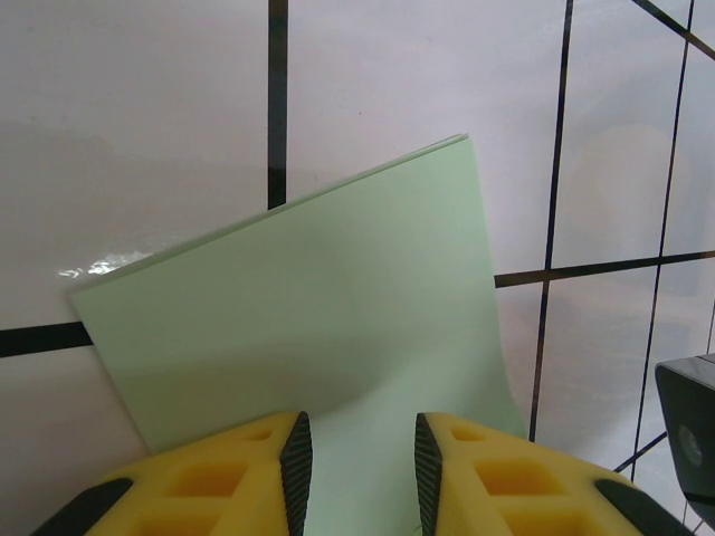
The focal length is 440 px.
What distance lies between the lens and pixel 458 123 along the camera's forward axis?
11.3 cm

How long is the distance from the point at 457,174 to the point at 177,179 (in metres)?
0.070

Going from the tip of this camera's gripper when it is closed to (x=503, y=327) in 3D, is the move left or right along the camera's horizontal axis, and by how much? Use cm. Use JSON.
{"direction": "right", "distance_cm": 4.4}

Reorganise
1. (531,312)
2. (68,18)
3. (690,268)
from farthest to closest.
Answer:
(690,268)
(531,312)
(68,18)

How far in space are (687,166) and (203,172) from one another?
23.7 centimetres

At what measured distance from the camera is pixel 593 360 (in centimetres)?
17.8

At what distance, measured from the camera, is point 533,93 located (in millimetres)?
130

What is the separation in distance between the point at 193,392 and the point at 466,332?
0.250ft

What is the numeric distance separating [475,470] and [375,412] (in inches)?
1.70

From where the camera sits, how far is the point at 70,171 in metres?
0.065

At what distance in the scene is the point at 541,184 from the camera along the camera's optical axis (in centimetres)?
13.9

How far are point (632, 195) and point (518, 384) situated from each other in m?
0.098

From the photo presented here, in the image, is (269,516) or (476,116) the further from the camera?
(476,116)

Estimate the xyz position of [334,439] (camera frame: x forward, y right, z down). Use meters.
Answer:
(0.102, -0.005, 0.039)

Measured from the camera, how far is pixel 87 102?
6.5 cm

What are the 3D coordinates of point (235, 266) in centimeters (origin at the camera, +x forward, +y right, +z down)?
(8.2, -2.2, -0.1)

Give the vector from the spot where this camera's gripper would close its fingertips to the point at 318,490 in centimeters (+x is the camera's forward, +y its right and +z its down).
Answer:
(0.7, -1.0, 1.6)

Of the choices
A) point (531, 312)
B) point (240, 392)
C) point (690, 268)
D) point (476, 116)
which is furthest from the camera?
point (690, 268)

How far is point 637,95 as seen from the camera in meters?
0.171

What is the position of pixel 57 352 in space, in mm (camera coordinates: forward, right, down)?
(67, -45, 12)

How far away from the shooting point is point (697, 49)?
0.664 feet

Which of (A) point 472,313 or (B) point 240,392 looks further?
(A) point 472,313

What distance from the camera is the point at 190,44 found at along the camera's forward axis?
0.237 ft

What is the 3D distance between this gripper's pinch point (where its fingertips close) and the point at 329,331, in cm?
2.2

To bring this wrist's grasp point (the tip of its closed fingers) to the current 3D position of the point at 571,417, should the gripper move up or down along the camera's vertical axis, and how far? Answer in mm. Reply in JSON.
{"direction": "down", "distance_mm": 23}

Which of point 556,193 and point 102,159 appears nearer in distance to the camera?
point 102,159

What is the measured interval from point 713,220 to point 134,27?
300 mm
